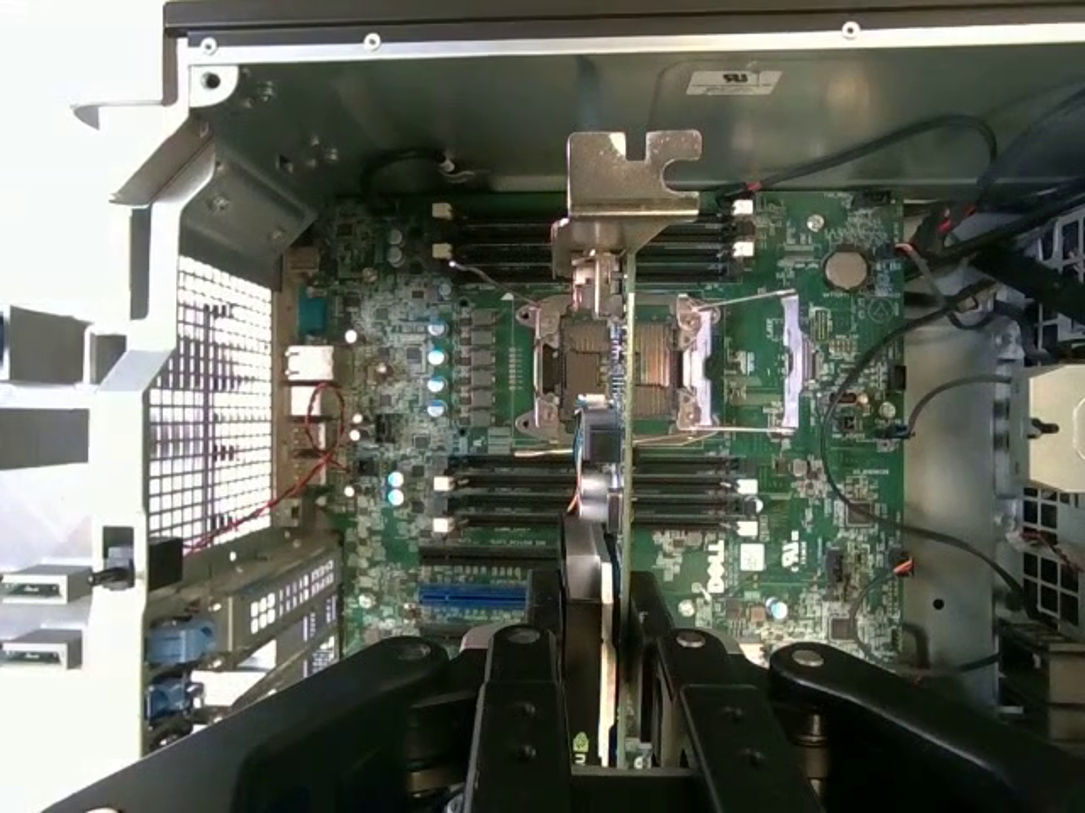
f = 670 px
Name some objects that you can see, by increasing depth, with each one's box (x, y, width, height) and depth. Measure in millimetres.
1. black cable: [712, 113, 287, 89], 247 mm
2. black cable: [971, 88, 114, 117], 282 mm
3. black cable: [926, 188, 159, 80], 318 mm
4. black RAM slot: [634, 515, 92, 15], 332 mm
5. black RAM slot: [456, 469, 119, 19], 336 mm
6. CPU socket: [517, 295, 195, 147], 336 mm
7. black RAM slot: [449, 491, 122, 21], 337 mm
8. black RAM slot: [448, 454, 125, 20], 337 mm
9. black RAM slot: [419, 544, 139, 25], 337 mm
10. blue expansion slot: [419, 584, 107, 24], 338 mm
11. black RAM slot: [456, 510, 107, 18], 338 mm
12. green motherboard: [295, 191, 609, 470], 341 mm

